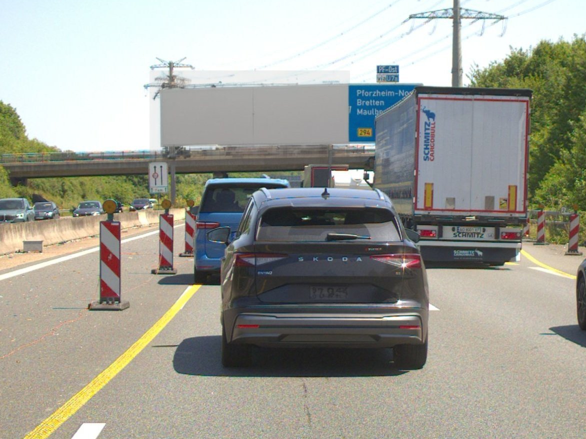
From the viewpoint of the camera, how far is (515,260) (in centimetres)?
3753

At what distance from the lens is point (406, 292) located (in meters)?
14.1

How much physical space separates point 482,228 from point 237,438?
2702cm

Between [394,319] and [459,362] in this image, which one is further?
[459,362]

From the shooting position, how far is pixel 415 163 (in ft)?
139

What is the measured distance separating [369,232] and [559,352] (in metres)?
3.79

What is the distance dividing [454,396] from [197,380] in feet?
7.57

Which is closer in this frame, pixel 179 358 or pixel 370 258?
pixel 370 258

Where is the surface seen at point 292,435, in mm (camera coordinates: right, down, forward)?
(-4, 1392, 11108)

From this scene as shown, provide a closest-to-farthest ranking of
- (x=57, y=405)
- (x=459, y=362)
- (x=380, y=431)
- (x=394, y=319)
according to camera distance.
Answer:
(x=380, y=431), (x=57, y=405), (x=394, y=319), (x=459, y=362)

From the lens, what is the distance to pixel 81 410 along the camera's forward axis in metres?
12.2

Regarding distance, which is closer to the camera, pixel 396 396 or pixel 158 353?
pixel 396 396

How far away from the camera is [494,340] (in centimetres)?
1859

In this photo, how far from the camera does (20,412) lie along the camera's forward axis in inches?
480

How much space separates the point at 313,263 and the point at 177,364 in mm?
2174

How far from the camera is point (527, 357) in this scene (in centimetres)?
1653

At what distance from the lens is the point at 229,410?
12.2 m

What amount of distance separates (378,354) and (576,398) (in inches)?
73.2

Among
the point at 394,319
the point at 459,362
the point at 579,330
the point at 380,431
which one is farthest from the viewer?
the point at 579,330

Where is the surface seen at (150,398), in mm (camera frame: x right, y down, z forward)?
(-1077, 1341, 12945)

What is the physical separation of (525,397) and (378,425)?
83.7 inches

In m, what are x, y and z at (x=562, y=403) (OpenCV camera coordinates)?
(2.02, 1.37, 12.81)

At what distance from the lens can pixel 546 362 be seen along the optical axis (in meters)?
15.8
